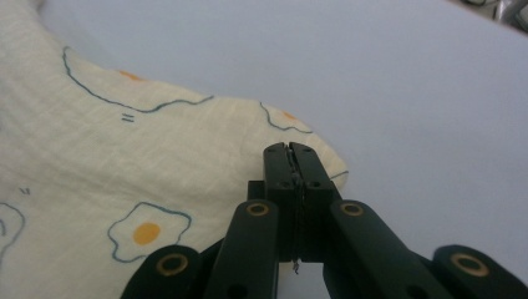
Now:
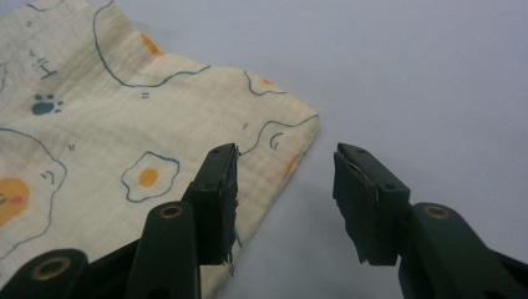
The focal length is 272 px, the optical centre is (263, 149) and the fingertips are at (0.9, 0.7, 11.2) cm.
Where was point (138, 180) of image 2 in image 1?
[132, 235]
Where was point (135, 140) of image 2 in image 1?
[123, 186]
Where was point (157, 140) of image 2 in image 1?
[156, 187]
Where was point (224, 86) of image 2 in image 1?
[236, 118]
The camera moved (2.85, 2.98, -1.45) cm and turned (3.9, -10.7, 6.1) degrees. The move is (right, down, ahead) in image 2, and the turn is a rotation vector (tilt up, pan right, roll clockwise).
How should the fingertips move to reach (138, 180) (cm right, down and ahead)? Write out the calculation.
Same point in image 1: (132, 235)
Lens distortion: small
With the camera's turn undone = (132, 235) rotated by (-3.9, 10.7, -6.1) degrees = (198, 260)
Disparity in y = 260 - 180 = 80 px
Pixels from centre = 260 - 149 = 111 px
Depth = (focal length · move down - pixels from centre · move ahead) / disparity = (272 · 2.98 - 111 · (-1.45)) / 80 = (810.56 - (-160.95)) / 80 = 971.51 / 80 = 12.1 cm
Right of the camera = (x - centre x) · depth / focal length = (138 - 263) · 12.1 / 272 = -5.6 cm
Down from the camera = (y - centre y) · depth / focal length = (180 - 149) · 12.1 / 272 = 1.4 cm
Offset = (right, down, depth) - fingertips = (-5.6, 1.4, 12.1) - (0.9, 0.7, 11.2) = (-6.5, 0.7, 0.9) cm
Is that point where the fingertips would close? no
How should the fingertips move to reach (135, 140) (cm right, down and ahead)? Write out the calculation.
Same point in image 1: (123, 186)
Lens distortion: small
With the camera's turn undone = (123, 186) rotated by (-3.9, 10.7, -6.1) degrees = (186, 213)
Disparity in y = 213 - 140 = 73 px
Pixels from centre = 213 - 149 = 64 px
Depth = (focal length · move down - pixels from centre · move ahead) / disparity = (272 · 2.98 - 64 · (-1.45)) / 73 = (810.56 - (-92.8)) / 73 = 903.36 / 73 = 12.4 cm
Right of the camera = (x - centre x) · depth / focal length = (135 - 263) · 12.4 / 272 = -5.8 cm
Down from the camera = (y - centre y) · depth / focal length = (140 - 149) · 12.4 / 272 = -0.4 cm
Offset = (right, down, depth) - fingertips = (-5.8, -0.4, 12.4) - (0.9, 0.7, 11.2) = (-6.7, -1.1, 1.2) cm
Is that point where the fingertips would close? no
